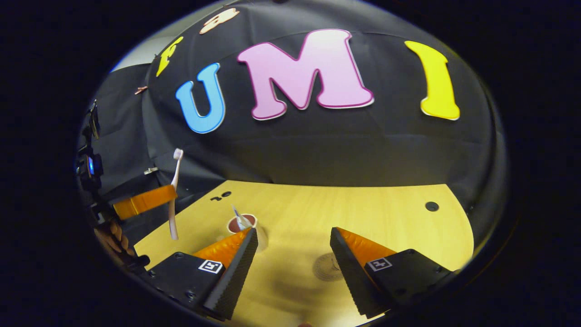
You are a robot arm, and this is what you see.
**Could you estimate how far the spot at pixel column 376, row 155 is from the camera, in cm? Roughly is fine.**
41

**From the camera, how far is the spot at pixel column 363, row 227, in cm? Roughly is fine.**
33

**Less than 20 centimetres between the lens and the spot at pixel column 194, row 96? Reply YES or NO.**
NO

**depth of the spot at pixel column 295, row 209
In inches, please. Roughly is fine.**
19

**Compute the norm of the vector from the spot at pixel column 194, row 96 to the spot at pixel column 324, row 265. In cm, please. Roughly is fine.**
79

